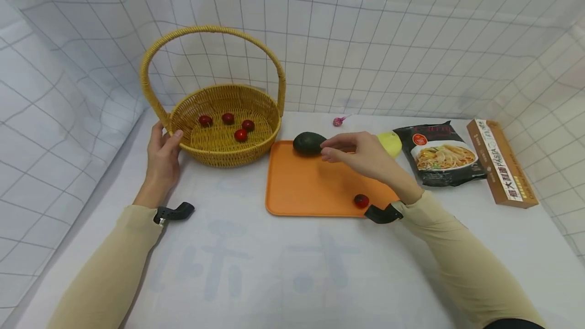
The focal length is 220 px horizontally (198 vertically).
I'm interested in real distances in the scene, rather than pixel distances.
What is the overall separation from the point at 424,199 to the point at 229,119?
1.611 feet

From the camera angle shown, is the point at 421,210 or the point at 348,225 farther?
the point at 348,225

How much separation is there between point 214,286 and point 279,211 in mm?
181

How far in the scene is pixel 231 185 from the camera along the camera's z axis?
0.48 meters

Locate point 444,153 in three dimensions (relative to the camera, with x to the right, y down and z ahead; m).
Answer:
(0.339, -0.030, 0.517)

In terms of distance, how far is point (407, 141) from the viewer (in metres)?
0.55

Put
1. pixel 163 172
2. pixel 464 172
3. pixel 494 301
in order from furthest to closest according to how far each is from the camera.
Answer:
pixel 464 172, pixel 163 172, pixel 494 301

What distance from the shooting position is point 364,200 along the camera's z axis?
1.524 ft

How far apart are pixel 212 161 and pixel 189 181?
73mm

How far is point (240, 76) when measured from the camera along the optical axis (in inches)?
21.48

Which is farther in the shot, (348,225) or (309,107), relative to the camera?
(309,107)

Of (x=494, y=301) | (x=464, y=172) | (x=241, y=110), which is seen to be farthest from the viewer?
(x=241, y=110)

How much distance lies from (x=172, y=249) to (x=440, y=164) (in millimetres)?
591

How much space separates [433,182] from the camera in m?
0.50

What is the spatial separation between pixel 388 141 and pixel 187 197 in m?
0.46

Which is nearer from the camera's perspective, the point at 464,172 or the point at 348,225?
the point at 348,225

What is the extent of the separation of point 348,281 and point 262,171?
0.980ft

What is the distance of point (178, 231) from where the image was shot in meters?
0.42

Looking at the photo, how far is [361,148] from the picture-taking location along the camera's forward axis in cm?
38.1

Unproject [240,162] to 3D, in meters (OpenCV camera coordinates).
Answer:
(-0.139, -0.007, 0.493)

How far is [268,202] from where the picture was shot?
0.47m

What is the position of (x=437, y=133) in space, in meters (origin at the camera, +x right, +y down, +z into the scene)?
(0.339, -0.088, 0.546)

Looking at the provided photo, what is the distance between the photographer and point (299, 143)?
1.680 feet
